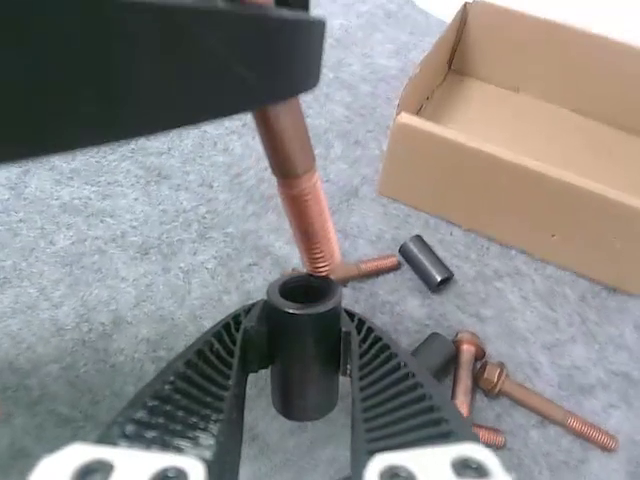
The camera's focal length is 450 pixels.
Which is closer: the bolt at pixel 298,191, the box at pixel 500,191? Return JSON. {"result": "bolt"}
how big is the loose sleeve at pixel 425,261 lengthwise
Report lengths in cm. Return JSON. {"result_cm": 4}
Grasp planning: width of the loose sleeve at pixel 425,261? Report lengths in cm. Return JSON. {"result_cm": 2}
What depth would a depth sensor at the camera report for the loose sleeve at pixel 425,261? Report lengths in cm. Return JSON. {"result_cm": 28}
